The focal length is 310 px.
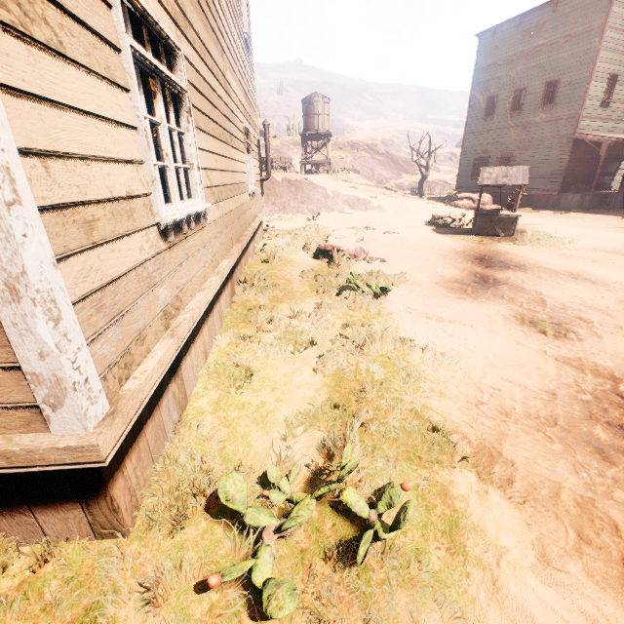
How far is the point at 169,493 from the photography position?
223 centimetres

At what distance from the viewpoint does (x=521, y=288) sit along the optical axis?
639cm

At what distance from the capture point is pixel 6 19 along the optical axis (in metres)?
1.17

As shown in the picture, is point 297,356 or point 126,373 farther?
point 297,356

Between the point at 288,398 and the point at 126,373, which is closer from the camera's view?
the point at 126,373

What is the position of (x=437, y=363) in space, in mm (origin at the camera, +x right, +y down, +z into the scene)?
(1563, 639, 3893)

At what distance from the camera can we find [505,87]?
2097cm

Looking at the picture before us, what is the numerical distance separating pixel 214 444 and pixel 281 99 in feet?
281

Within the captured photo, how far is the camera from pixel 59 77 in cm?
145

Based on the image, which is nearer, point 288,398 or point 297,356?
point 288,398

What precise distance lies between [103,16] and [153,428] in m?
2.73

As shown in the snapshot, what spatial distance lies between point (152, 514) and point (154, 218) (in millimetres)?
2115

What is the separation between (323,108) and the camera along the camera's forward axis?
27906 mm

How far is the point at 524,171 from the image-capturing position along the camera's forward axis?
10.8 m

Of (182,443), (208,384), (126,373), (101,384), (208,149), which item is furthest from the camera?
(208,149)

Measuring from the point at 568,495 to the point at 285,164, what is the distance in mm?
31168

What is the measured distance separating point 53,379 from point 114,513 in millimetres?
1110

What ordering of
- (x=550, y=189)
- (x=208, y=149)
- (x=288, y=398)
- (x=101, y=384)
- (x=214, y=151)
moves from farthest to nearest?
(x=550, y=189), (x=214, y=151), (x=208, y=149), (x=288, y=398), (x=101, y=384)

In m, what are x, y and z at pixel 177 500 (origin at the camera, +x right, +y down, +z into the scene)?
(-0.95, 1.34, 2.22)

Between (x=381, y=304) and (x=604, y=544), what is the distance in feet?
13.4

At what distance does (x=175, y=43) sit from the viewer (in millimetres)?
2930

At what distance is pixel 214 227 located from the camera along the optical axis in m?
4.28

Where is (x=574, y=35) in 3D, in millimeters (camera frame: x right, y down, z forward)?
(14488, -15241, 17203)
